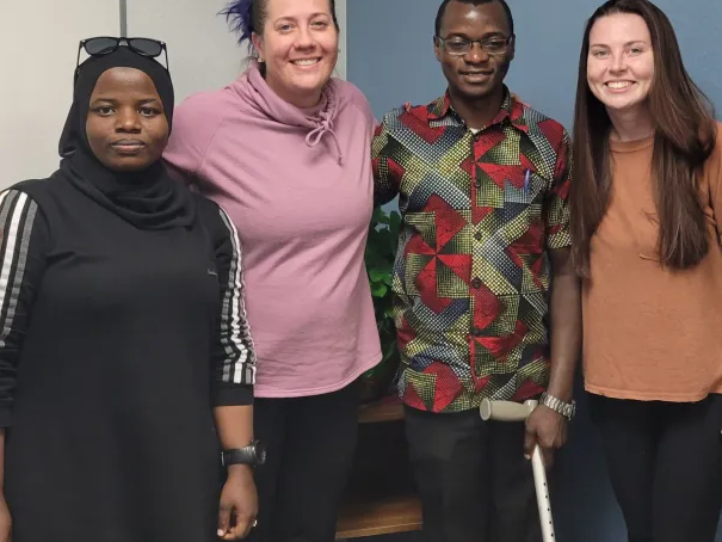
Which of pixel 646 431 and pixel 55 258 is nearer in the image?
pixel 55 258

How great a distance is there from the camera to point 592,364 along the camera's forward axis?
1.49 metres

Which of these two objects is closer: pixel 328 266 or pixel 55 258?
pixel 55 258

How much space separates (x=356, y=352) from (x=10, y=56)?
987mm

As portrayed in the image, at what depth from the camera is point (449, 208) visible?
4.95ft

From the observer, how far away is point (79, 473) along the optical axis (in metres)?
1.23

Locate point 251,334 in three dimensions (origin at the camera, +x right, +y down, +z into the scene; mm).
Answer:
(-199, 116, 1459)

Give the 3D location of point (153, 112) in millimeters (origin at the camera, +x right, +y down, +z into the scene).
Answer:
(-337, -256, 1298)

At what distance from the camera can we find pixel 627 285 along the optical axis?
4.71 ft

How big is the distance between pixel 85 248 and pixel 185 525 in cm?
47

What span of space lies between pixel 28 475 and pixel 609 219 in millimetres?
1061

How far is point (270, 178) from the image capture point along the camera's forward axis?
1.46 meters

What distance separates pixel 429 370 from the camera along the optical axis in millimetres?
1538

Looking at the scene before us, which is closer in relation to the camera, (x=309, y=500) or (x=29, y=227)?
(x=29, y=227)

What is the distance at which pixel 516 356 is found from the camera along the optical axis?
5.06 feet

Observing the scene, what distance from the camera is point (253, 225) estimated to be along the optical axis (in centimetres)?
145

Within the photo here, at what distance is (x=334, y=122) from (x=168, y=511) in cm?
78

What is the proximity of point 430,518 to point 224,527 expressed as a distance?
1.43 ft

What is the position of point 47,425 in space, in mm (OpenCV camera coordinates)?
(-473, 233, 1214)

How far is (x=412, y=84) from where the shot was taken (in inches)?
95.3

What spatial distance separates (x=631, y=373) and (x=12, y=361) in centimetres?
103
